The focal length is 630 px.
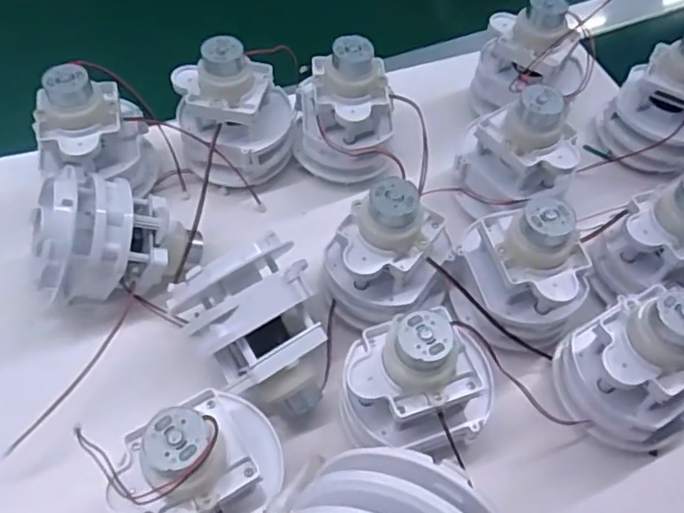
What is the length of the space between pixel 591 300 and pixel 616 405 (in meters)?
0.082

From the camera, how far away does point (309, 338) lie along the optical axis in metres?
0.303

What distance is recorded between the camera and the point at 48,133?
35.0 centimetres

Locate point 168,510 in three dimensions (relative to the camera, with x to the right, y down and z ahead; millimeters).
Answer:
(-67, 98, 241)

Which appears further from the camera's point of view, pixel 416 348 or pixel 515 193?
pixel 515 193

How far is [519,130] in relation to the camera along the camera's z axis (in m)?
0.345

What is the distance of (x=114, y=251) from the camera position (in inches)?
12.18

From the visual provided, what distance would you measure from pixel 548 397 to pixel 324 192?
0.599 feet

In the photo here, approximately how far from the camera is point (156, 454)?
0.741 feet

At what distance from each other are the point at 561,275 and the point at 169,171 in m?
0.250

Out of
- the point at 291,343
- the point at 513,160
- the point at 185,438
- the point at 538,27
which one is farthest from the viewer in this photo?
the point at 538,27

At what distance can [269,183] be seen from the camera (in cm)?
40.9

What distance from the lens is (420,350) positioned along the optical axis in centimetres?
25.3

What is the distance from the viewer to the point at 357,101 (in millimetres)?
366

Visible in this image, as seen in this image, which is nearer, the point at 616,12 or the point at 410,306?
the point at 410,306

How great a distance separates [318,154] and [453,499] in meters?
0.251

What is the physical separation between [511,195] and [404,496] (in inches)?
9.00

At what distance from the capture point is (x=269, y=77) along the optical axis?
0.381m

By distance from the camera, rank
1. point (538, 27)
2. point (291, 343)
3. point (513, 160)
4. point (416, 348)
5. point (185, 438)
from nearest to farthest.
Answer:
point (185, 438), point (416, 348), point (291, 343), point (513, 160), point (538, 27)

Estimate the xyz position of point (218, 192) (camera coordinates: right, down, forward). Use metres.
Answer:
(-0.080, -0.041, 0.401)

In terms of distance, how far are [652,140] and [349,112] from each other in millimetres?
192

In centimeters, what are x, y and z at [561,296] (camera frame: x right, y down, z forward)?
(10.5, 1.9, 29.9)
